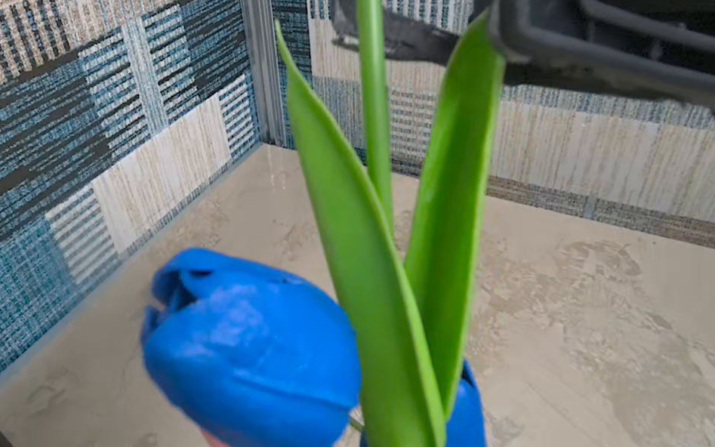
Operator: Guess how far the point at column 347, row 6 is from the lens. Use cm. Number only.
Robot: 15.3
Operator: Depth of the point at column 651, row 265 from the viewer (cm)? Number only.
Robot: 62.5
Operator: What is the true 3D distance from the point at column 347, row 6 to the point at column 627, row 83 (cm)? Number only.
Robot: 7.7
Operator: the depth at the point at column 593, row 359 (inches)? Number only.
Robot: 20.8
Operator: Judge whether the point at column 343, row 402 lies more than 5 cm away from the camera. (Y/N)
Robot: Y
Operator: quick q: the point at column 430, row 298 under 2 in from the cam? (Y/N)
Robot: N
